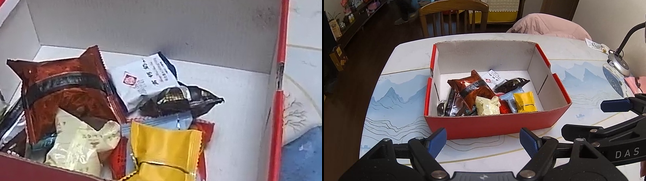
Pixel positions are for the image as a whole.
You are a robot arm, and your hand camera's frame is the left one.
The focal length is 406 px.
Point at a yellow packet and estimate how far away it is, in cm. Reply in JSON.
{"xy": [165, 159], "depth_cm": 29.9}
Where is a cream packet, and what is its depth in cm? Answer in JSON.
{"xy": [81, 145], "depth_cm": 33.2}
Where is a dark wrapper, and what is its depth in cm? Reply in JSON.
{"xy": [179, 102], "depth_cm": 34.2}
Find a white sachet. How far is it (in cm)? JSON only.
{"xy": [146, 83], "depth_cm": 41.0}
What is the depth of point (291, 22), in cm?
48.5
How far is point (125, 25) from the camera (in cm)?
42.9
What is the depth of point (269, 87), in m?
0.403
